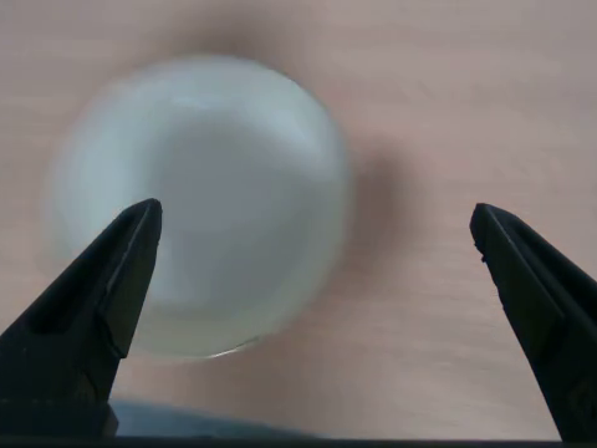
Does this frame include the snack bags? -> No
How far does the camera sit from the surface at column 253, row 41? -> 247 millimetres
does the surface at column 209, row 412 exceed 500 millimetres in distance from the camera -> No
Find a small bowl and give the pixel. If it isn't there, say 'n/a'. -> column 204, row 249
